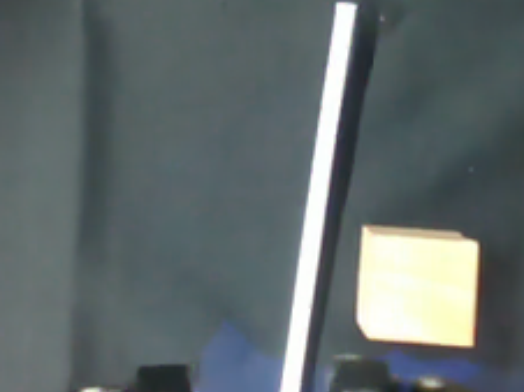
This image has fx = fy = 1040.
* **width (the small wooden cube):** 3.4 centimeters.
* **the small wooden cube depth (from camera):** 29.5 centimeters.
